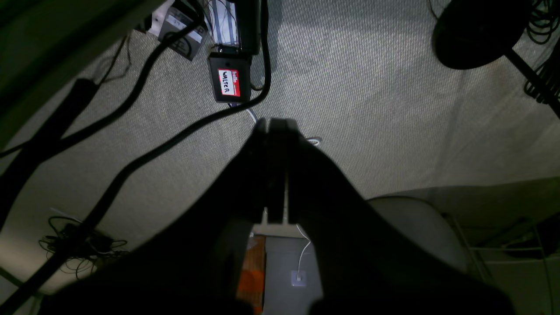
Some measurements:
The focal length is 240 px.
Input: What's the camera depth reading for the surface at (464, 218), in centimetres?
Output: About 129.3 centimeters.
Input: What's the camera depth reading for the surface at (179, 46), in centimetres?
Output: About 59.7 centimeters.
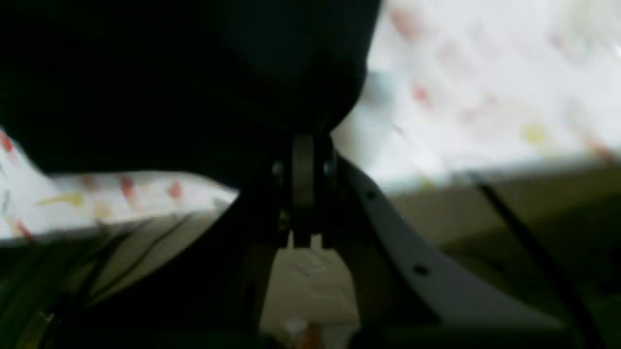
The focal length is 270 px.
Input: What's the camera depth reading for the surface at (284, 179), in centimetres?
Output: About 9.4 centimeters.
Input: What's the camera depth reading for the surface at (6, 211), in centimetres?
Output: About 15.3 centimeters.
